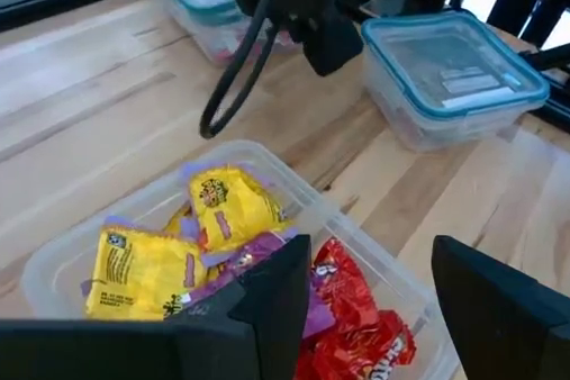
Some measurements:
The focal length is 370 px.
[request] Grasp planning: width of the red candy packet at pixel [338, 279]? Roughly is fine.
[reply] 3 centimeters.
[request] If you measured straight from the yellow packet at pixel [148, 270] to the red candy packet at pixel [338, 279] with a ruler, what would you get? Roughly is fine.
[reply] 13 centimeters.
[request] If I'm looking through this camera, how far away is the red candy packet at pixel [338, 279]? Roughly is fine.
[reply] 26 centimeters.
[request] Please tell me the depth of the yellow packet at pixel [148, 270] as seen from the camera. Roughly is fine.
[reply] 25 centimeters.
